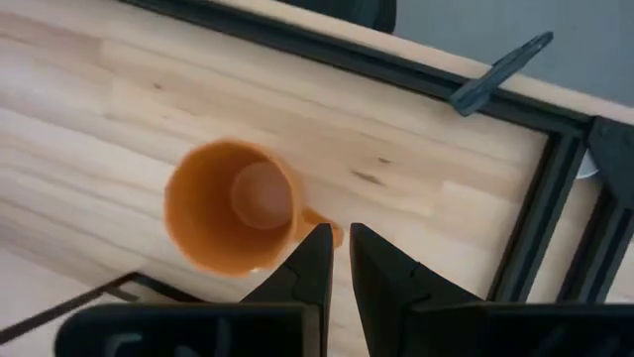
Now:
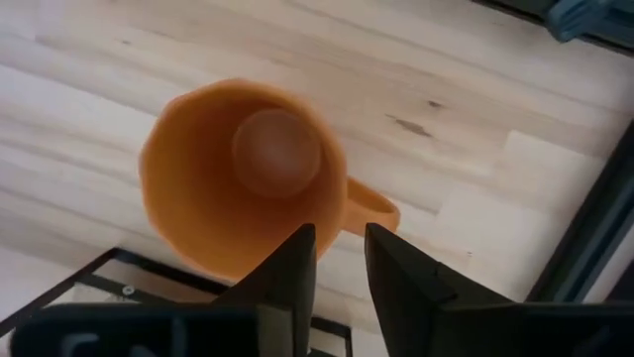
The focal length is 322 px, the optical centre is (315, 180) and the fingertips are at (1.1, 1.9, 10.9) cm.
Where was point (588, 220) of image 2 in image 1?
[512, 252]
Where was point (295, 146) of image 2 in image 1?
[279, 190]
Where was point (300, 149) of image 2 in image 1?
[282, 193]
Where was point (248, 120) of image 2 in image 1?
[243, 170]
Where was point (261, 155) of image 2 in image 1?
[253, 197]
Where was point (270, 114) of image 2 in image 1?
[260, 166]
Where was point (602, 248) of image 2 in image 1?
[525, 274]
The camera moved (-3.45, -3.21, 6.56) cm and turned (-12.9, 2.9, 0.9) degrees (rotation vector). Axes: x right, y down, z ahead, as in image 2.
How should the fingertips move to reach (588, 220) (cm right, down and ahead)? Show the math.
Match in image 1: (512, 252)
Lens distortion: small
With the camera's turn undone = (512, 252) rotated by (12.9, -2.9, -0.9) degrees = (487, 175)
Disparity in x = 487 - 588 = -101 px
Pixels from centre = 487 - 315 = 172 px
Depth = (focal length × move right - pixels from centre × move ahead) / disparity = (322 × (-3.45) - 172 × 6.56) / (-101) = (-1110.9 - 1128.32) / (-101) = -2239.22 / (-101) = 22.2 cm
Right of the camera ≈ 19.1 cm
Down from the camera ≈ 2.8 cm
From the fingertips = (right, down, depth) - fingertips = (19.1, 2.8, 22.2) - (1.1, 1.9, 10.9) = (18.0, 0.9, 11.3) cm
Between the fingers? no
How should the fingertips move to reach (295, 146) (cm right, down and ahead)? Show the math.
Match in image 1: (279, 190)
Lens distortion: small
With the camera's turn undone = (279, 190) rotated by (12.9, -2.9, -0.9) degrees = (261, 117)
Disparity in x = 261 - 295 = -34 px
Pixels from centre = 261 - 315 = -54 px
Depth = (focal length × move right - pixels from centre × move ahead) / disparity = (322 × (-3.45) - (-54) × 6.56) / (-34) = (-1110.9 - (-354.24)) / (-34) = -756.66 / (-34) = 22.3 cm
Right of the camera = (x - centre x) × depth / focal length = (295 - 315) × 22.3 / 322 = -1.4 cm
Down from the camera = (y - centre y) × depth / focal length = (146 - 180) × 22.3 / 322 = -2.4 cm
From the fingertips = (right, down, depth) - fingertips = (-1.4, -2.4, 22.3) - (1.1, 1.9, 10.9) = (-2.5, -4.3, 11.4) cm
Between the fingers? no
